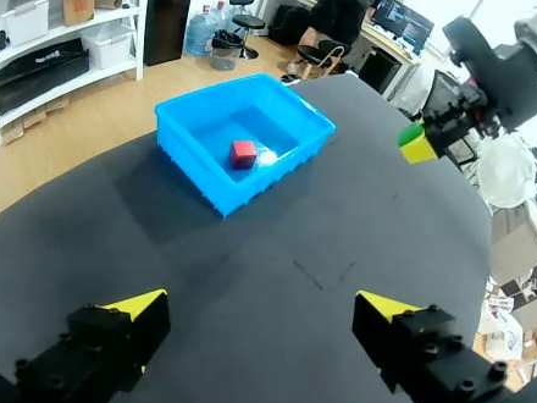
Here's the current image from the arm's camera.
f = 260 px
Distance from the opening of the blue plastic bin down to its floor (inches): 2.6in
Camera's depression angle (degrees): 51 degrees
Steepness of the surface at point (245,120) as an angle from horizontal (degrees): 4 degrees
